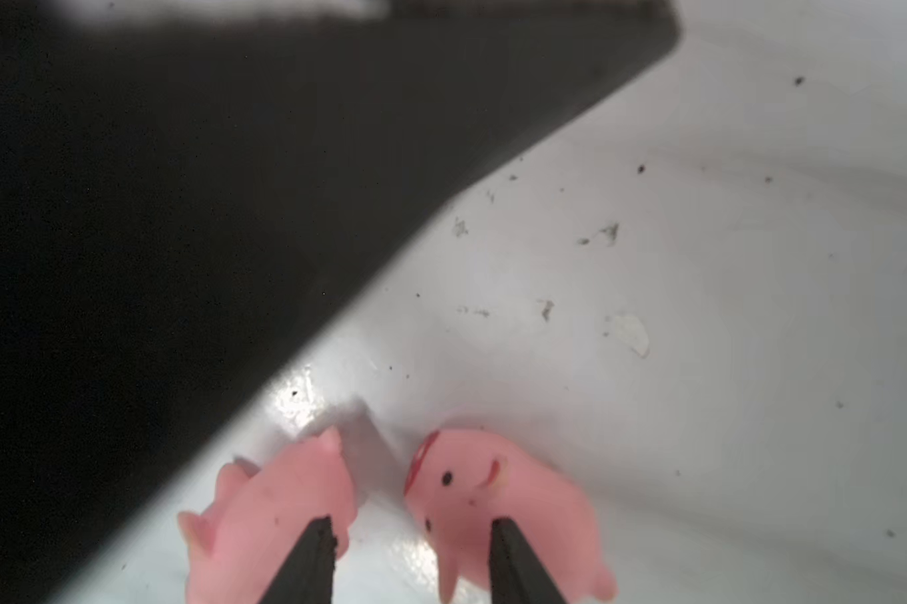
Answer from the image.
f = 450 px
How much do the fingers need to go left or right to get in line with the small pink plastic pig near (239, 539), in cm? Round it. Left 4 cm
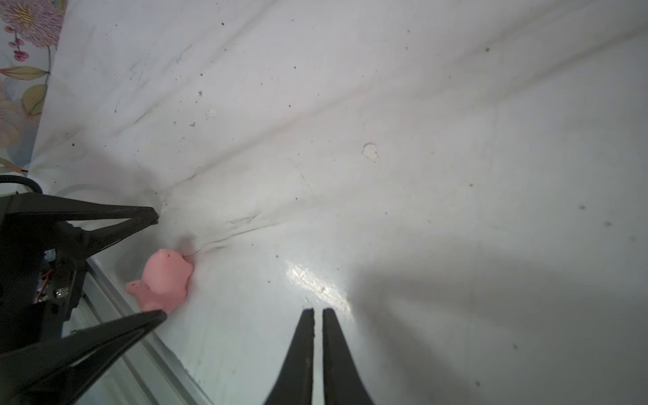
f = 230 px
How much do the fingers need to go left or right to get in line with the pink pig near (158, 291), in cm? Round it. Left 11 cm
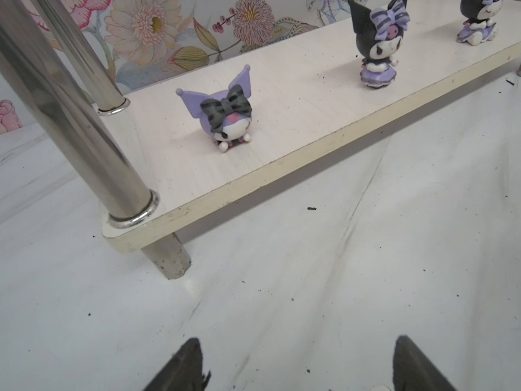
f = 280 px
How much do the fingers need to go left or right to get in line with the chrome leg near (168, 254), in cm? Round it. Left 9 cm
